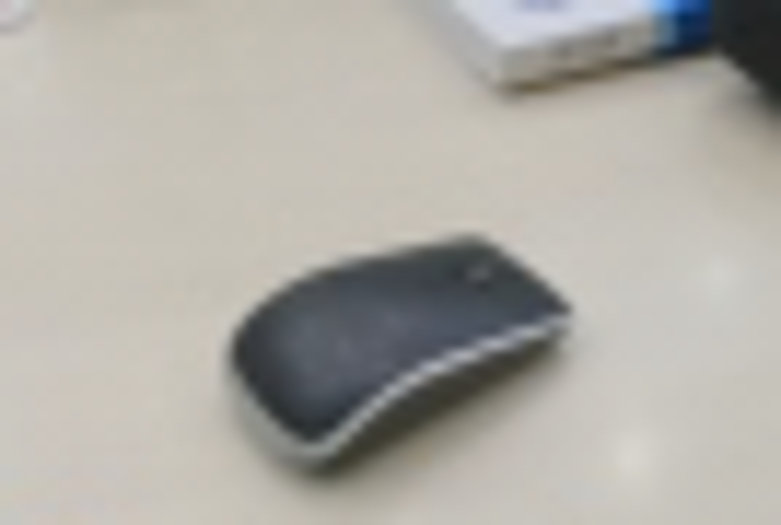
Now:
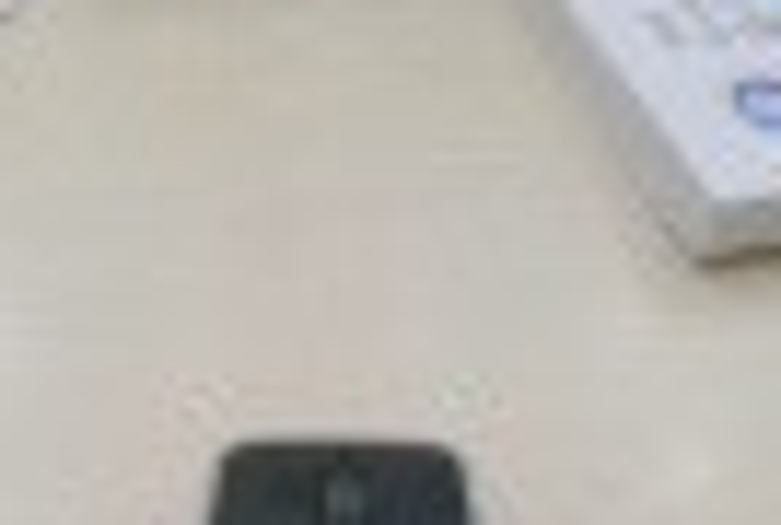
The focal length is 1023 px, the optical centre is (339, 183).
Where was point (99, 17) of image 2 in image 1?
[92, 16]
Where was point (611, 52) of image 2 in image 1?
out of view
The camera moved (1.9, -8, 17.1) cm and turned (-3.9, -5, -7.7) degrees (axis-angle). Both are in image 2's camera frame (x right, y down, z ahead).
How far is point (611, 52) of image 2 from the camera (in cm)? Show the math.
In image 1: out of view, so can't triangulate
Depth by eye ≈ 31.8 cm
